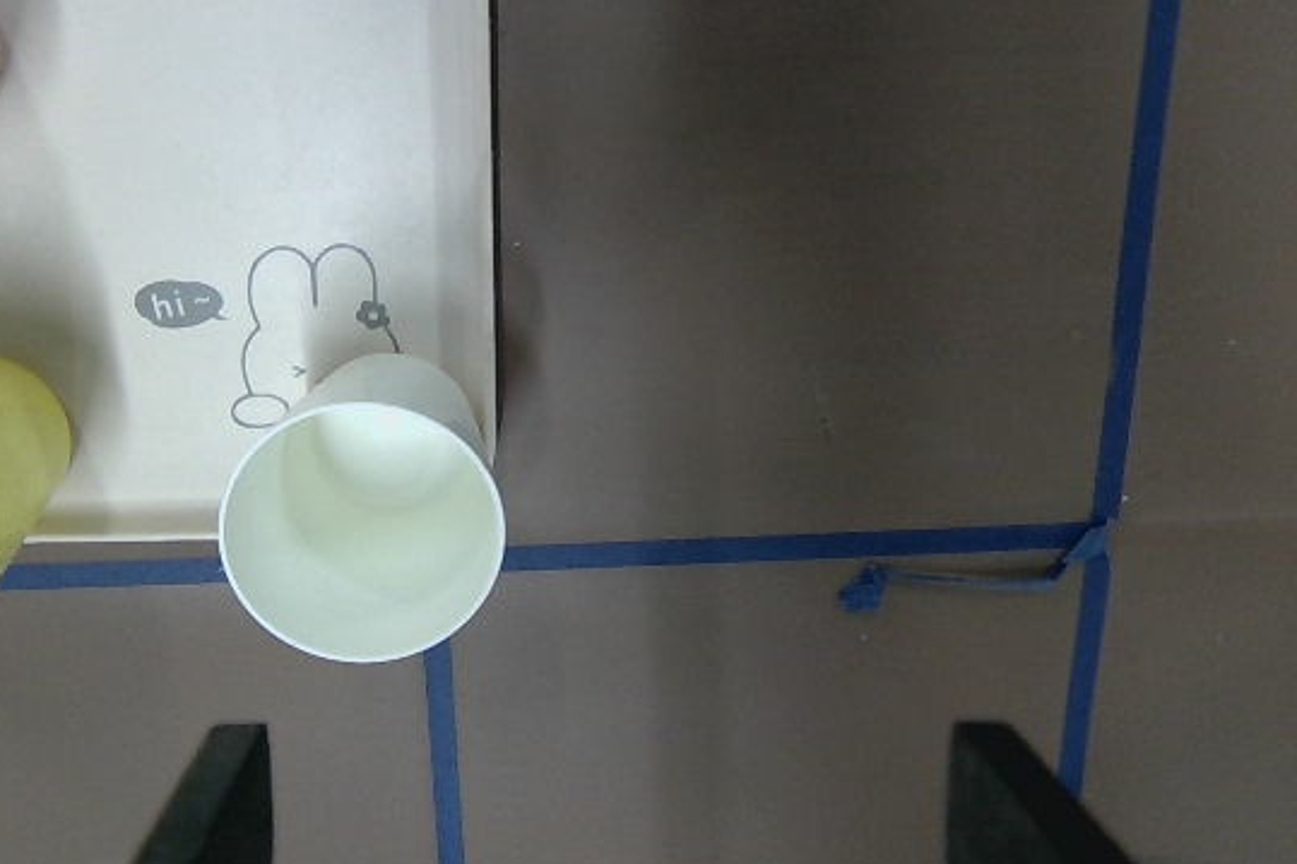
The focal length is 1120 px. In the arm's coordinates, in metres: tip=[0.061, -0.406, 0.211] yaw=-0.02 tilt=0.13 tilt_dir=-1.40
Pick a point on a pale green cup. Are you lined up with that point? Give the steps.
Pale green cup: at (357, 523)
Spot straight below the gripper: (557, 360)
Gap right in the picture ≈ -0.068 m
Gap up in the picture ≈ -0.050 m
Picture right, in the arm's axes = (cos(yaw), sin(yaw)) = (cos(-0.02), sin(-0.02)) = (1.000, -0.020)
Picture up, in the arm's axes = (-sin(yaw), cos(yaw)) = (0.020, 1.000)
Move = gap right × picture right + gap up × picture up = -0.068 × (1.000, -0.020) + (-0.050) × (0.020, 1.000) = (-0.069, -0.049) m
Goal = tip + move = (0.061, -0.406) + (-0.069, -0.049) = (-0.008, -0.455) m
Distance to move = √((-0.069)² + (-0.049)²) = 0.085 m
Lined up (within 0.02 m)? 0.085 ≥ 0.02, so no
